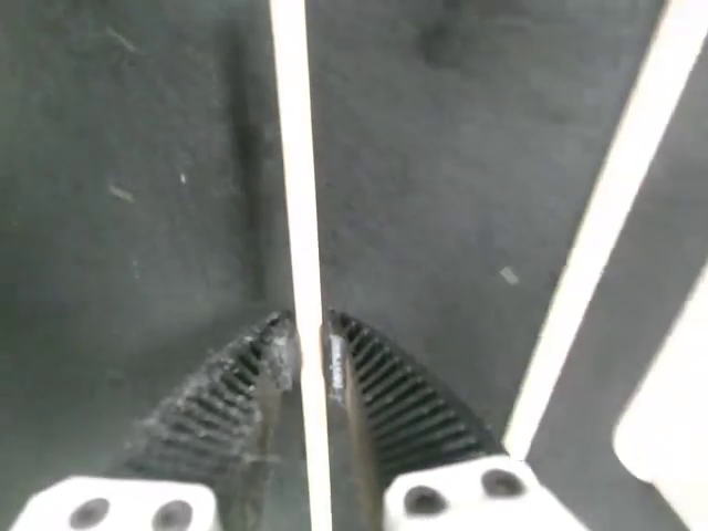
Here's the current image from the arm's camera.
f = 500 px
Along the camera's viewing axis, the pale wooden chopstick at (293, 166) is 11.9 cm out.
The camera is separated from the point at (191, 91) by 12.0 cm.
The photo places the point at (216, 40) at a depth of 11.6 cm.
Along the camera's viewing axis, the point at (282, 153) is 12.7 cm out.
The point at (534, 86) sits 12.5 cm from the camera.
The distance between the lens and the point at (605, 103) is 12.8 cm.
